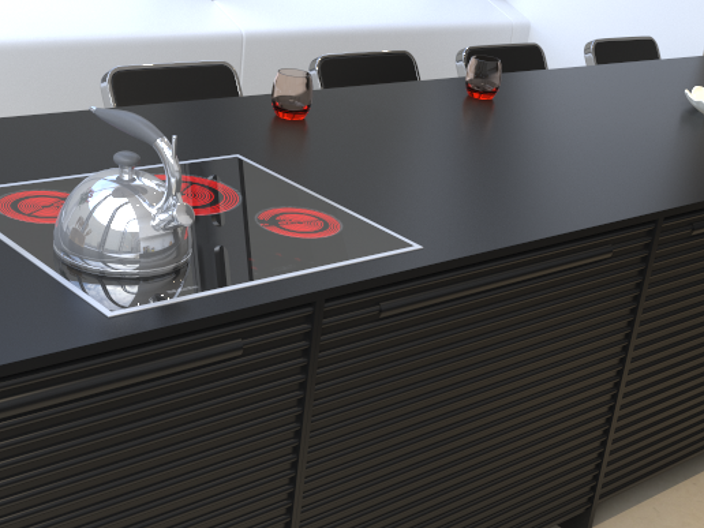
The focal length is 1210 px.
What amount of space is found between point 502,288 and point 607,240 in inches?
12.6

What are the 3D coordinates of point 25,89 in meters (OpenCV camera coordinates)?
(-1.12, -0.60, 4.26)

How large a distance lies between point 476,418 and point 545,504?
0.43 metres

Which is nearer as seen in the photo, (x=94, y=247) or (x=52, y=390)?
(x=52, y=390)

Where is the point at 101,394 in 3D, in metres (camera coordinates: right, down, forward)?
(-0.36, 0.19, 1.74)

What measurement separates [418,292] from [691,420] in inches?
48.0

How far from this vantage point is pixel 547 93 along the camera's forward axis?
344 centimetres

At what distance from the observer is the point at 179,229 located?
6.43 ft

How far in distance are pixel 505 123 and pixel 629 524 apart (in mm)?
1058

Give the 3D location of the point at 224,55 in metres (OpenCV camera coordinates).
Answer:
(-0.49, -0.80, 4.74)

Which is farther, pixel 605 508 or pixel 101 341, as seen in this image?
pixel 605 508

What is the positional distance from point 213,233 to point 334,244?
21cm

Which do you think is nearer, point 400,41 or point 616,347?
point 616,347

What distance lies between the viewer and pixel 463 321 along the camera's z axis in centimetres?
225

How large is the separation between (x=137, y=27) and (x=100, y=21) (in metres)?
0.13

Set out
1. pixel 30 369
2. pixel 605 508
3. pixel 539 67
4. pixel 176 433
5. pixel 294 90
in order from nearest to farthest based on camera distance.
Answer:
pixel 30 369 → pixel 176 433 → pixel 294 90 → pixel 605 508 → pixel 539 67

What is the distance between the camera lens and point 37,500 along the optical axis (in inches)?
68.3

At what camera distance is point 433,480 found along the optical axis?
7.78ft

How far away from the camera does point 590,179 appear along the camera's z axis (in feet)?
8.87

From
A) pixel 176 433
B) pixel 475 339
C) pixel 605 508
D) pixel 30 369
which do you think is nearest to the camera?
pixel 30 369

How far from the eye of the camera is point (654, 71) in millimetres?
3920

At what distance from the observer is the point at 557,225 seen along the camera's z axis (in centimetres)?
238

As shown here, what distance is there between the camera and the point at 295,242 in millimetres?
2128
